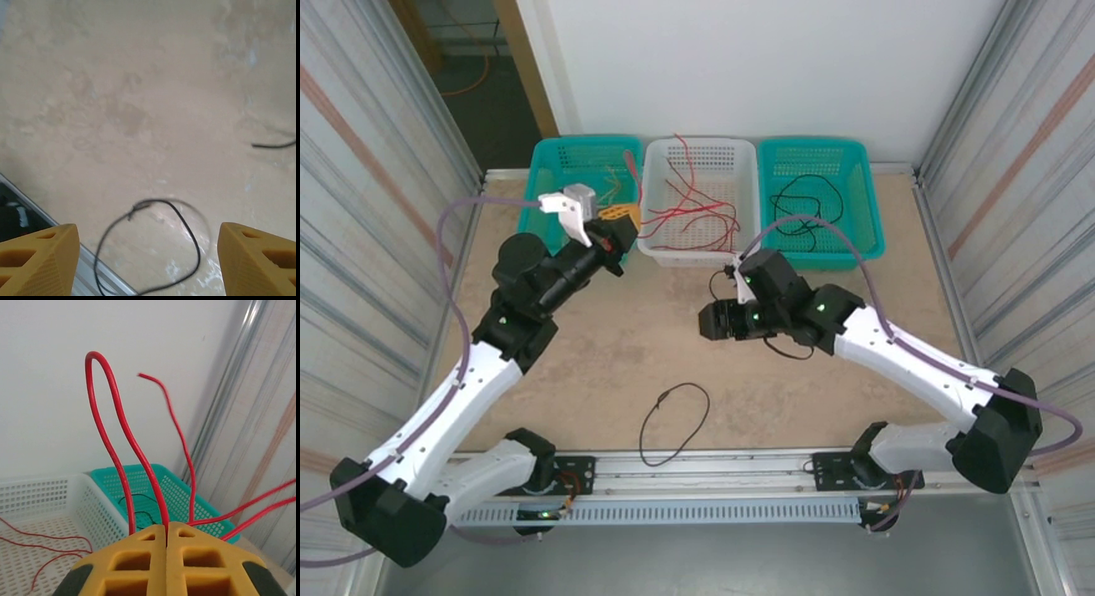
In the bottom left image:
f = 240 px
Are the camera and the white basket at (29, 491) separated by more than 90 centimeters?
No.

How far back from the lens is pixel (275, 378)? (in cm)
72.3 centimeters.

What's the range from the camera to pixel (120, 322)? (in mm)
587 millimeters.

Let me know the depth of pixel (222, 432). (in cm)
87.2 centimeters.

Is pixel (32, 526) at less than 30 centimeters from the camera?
No.

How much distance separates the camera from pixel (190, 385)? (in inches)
33.0 inches.

